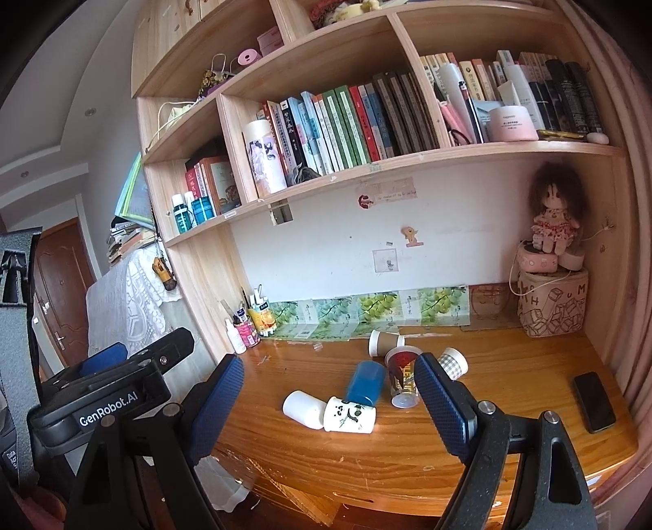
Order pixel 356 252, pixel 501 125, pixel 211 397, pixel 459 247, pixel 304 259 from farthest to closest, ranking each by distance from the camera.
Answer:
pixel 304 259
pixel 356 252
pixel 459 247
pixel 501 125
pixel 211 397

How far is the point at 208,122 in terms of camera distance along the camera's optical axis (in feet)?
1.652

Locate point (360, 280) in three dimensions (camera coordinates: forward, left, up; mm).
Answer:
(794, -97, 22)

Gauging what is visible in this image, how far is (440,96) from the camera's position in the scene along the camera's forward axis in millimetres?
302

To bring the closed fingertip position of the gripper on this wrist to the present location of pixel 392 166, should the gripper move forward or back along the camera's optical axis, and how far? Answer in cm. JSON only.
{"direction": "forward", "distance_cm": 21.8}

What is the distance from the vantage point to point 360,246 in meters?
0.748

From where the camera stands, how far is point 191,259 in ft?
2.440

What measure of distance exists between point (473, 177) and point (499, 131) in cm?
30.8

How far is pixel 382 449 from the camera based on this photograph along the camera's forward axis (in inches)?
15.01

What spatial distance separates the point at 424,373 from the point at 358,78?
2.243 ft

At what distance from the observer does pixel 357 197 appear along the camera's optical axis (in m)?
0.689

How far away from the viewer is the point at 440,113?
0.284 metres

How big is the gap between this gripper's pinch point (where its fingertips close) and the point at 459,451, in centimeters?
8.1

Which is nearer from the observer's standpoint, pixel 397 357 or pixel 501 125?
pixel 501 125

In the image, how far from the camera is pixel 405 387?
444mm

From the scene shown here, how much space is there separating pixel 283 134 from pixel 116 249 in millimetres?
820

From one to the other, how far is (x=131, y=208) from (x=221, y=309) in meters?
0.483

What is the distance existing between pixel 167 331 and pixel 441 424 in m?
0.871

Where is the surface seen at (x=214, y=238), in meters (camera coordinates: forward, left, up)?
(0.838, 0.422, 0.181)

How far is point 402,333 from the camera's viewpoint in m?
0.719

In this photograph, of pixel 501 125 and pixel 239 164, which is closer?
pixel 501 125

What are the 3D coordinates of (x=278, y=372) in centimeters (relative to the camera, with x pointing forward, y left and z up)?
(69.8, 15.0, -24.9)

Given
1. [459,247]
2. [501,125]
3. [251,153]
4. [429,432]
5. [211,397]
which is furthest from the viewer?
[459,247]

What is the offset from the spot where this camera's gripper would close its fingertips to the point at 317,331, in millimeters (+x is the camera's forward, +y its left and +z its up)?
(752, 47, -117)

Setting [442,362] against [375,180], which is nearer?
[442,362]

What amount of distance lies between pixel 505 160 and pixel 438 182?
208mm

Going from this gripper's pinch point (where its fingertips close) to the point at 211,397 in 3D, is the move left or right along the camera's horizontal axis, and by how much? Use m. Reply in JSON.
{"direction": "left", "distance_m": 0.046}
